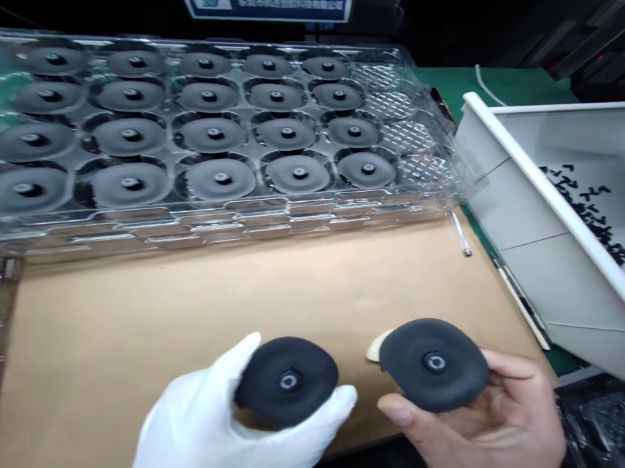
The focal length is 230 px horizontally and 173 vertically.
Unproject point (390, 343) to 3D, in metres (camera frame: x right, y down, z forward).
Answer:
(0.050, 0.093, 0.139)

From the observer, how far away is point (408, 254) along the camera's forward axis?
28.7cm

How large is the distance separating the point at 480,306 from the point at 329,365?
0.219 m

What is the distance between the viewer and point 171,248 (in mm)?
280

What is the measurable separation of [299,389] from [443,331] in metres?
0.104

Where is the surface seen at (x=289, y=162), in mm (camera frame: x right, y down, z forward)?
(-21, -95, 247)

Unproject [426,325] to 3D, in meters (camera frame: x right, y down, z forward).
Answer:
(0.074, 0.079, 0.141)

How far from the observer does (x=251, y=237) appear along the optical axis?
0.938 ft

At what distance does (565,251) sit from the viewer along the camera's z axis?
0.202 metres

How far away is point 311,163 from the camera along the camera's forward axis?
250mm

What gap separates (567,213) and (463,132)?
0.600 feet

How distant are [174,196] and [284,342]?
187mm

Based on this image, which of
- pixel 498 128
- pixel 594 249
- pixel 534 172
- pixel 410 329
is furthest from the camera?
pixel 498 128

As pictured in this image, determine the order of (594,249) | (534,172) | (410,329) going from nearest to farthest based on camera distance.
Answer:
(410,329) < (594,249) < (534,172)

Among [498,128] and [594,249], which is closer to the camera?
[594,249]

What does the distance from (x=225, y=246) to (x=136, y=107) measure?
8.13 inches

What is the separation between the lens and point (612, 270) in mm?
168

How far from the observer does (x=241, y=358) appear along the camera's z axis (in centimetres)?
14.0

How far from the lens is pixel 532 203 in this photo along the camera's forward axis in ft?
0.732

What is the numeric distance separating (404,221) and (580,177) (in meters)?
0.338

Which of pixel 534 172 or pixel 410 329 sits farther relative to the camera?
pixel 534 172

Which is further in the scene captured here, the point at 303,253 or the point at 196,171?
the point at 303,253

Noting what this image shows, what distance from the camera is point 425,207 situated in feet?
0.915
